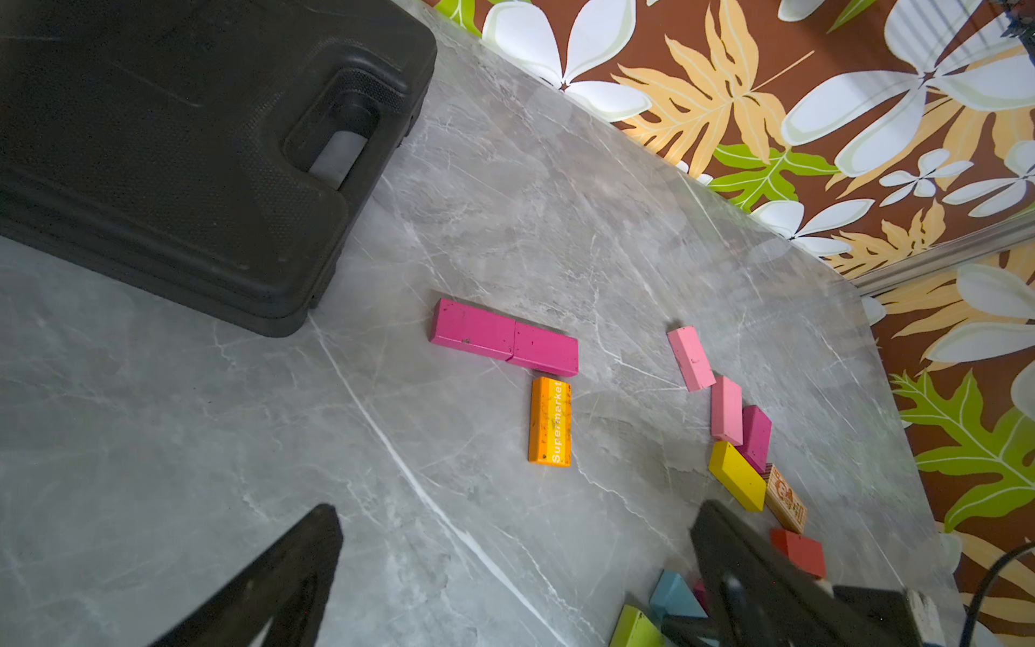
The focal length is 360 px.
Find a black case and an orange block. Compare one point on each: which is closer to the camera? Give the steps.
Black case: at (167, 139), depth ≈ 16.1 cm
Orange block: at (550, 421), depth ≈ 26.6 cm
Comparison: 16.1 < 26.6
Closer: black case
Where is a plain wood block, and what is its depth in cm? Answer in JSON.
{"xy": [787, 500], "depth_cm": 36.6}
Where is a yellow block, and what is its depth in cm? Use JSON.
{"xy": [736, 475], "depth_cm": 34.2}
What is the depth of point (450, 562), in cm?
21.8
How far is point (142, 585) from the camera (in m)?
0.159
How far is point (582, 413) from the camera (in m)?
0.300
